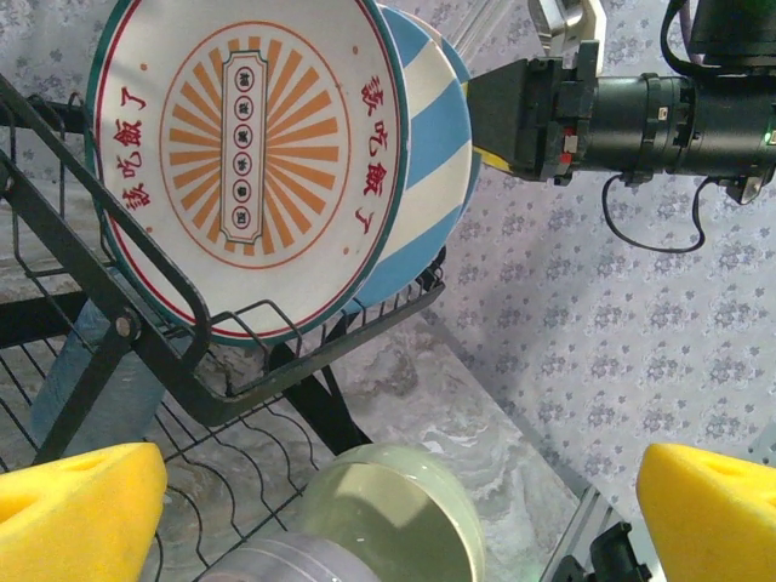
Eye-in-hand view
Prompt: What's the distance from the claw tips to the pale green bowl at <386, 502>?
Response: Around 35.2 centimetres.

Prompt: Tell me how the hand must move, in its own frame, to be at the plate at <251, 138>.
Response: Left 7.7 centimetres; up 3.7 centimetres; forward 18.5 centimetres.

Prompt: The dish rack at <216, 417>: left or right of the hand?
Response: Left.

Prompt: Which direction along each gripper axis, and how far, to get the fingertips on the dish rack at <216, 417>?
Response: Left 7.2 centimetres; down 5.3 centimetres; forward 7.7 centimetres.

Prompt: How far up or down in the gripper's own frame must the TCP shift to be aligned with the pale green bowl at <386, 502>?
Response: Down 27.1 centimetres.

